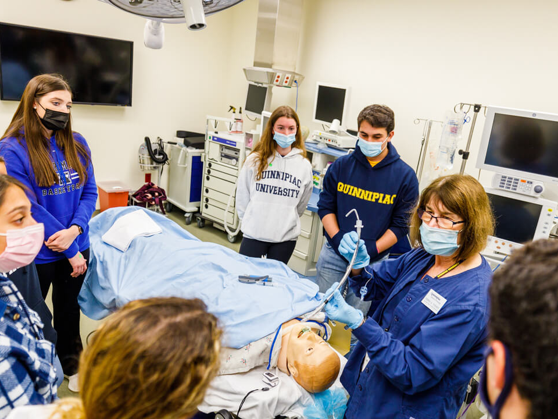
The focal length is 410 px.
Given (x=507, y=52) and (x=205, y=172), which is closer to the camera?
(x=507, y=52)

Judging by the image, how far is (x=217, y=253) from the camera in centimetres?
256

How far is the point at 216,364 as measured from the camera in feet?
2.33

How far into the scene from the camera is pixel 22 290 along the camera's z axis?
172 centimetres

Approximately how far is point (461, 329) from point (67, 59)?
175 inches

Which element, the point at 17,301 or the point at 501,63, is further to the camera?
the point at 501,63

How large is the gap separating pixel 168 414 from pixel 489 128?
2.08 meters

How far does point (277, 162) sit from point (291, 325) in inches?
40.6

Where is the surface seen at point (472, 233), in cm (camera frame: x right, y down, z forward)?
(60, 7, 126)

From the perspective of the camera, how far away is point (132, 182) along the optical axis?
517 cm

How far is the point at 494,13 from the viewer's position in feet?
10.2

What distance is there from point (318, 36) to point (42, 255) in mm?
3563

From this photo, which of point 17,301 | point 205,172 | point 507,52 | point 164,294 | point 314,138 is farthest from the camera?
point 205,172

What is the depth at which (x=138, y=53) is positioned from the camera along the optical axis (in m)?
4.77

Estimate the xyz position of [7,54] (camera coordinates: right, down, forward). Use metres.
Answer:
(-2.51, -1.43, 3.90)

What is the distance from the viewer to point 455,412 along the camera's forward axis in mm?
1286

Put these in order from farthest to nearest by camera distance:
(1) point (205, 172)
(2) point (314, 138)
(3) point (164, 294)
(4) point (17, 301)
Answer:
(1) point (205, 172)
(2) point (314, 138)
(3) point (164, 294)
(4) point (17, 301)

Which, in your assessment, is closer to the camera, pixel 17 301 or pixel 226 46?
pixel 17 301

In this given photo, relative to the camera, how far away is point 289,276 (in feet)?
7.89

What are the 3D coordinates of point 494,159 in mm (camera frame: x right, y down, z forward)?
(1140, -266, 2151)

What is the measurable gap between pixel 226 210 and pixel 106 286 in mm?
1957

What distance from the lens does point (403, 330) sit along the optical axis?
4.25 ft

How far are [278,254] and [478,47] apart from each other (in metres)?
2.30
